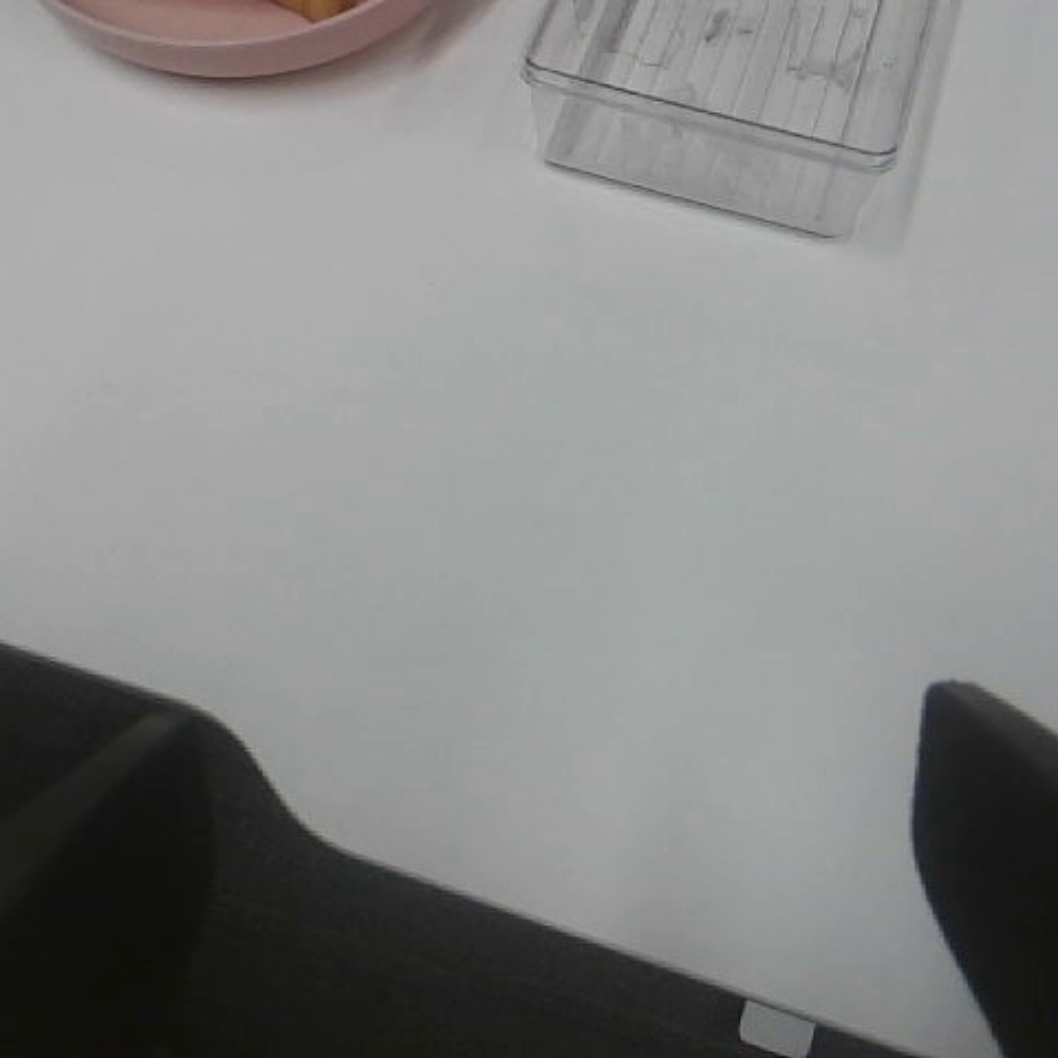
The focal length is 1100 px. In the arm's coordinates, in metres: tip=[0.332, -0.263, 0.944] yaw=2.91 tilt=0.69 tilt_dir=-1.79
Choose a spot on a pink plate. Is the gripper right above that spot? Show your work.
Pink plate: at (203, 38)
Going straight down, the gripper lands at: (535, 830)
Gap right in the image ≈ -0.133 m
Gap up in the image ≈ 0.303 m
Image right, in the arm's axes = (cos(yaw), sin(yaw)) = (cos(2.91), sin(2.91)) = (-0.973, 0.230)
Image up, in the arm's axes = (-sin(yaw), cos(yaw)) = (-0.230, -0.973)
Move = gap right × image right + gap up × image up = -0.133 × (-0.973, 0.230) + 0.303 × (-0.230, -0.973) = (0.060, -0.325) m
New position = tip + move = (0.332, -0.263) + (0.060, -0.325) = (0.392, -0.588) m
Length of the move = √(0.060² + (-0.325)²) = 0.330 m
Lined up (within 0.02 m)? 0.330 ≥ 0.02, so no
